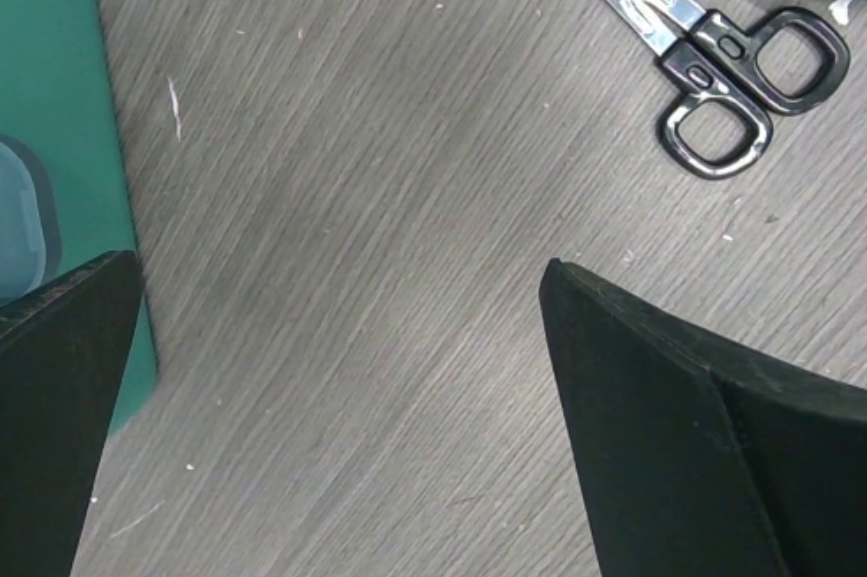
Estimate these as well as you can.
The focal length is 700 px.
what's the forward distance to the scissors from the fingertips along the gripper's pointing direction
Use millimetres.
99 millimeters
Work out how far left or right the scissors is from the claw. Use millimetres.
right: 123 millimeters
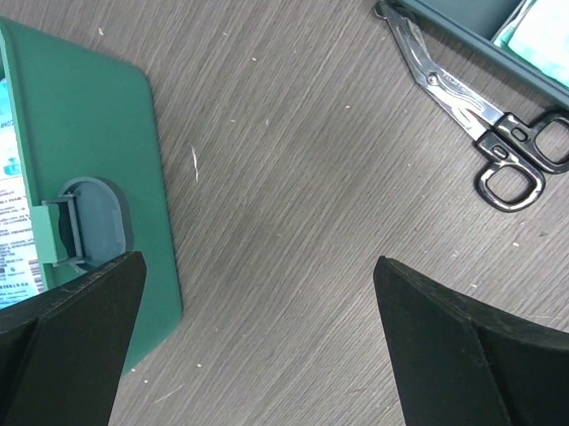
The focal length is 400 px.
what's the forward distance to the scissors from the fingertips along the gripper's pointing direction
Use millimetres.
96 millimeters
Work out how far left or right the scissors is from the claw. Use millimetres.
right: 140 millimeters
